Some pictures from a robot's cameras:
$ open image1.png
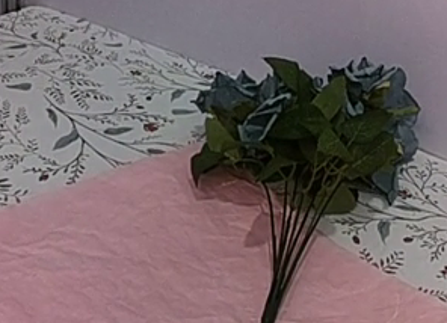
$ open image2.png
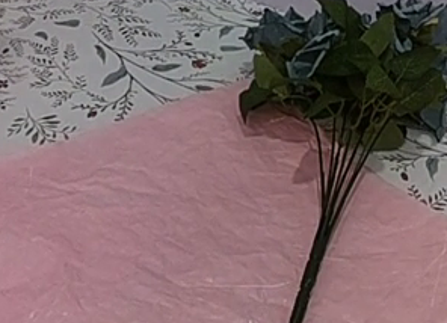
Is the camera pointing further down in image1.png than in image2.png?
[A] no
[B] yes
[A] no
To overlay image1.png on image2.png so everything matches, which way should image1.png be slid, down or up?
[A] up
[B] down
[A] up
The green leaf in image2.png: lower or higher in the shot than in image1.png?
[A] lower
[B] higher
[B] higher
